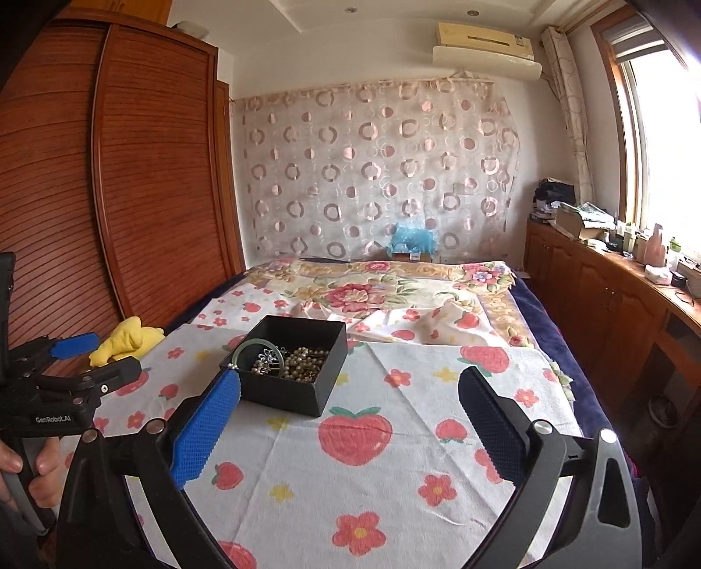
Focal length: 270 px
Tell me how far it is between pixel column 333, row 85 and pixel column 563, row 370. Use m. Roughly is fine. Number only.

2.29

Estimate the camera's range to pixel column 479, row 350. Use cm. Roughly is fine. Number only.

37

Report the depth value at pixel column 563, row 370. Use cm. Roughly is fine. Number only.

62

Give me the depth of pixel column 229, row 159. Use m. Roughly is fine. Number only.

1.97

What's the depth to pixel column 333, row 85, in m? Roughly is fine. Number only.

1.65

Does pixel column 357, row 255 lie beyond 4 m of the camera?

no

